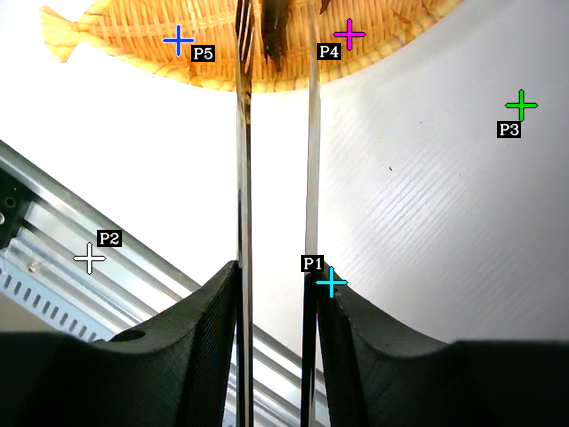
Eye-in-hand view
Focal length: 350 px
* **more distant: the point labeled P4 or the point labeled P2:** the point labeled P2
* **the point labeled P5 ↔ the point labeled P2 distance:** 20.7 cm
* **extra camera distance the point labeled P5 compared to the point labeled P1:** 10.9 cm
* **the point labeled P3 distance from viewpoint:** 22.9 cm
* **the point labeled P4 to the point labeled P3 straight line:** 12.4 cm
